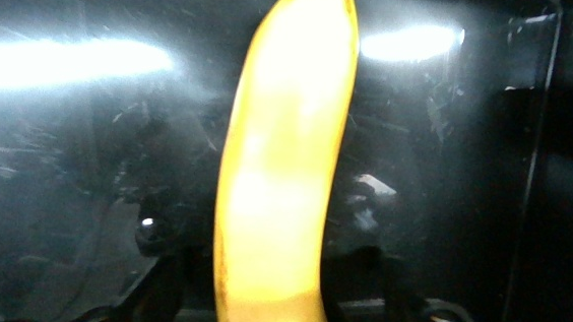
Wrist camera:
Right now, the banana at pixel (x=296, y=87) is 9 centimetres from the gripper tips.
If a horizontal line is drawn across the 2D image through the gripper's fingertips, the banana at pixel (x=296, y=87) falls above it.
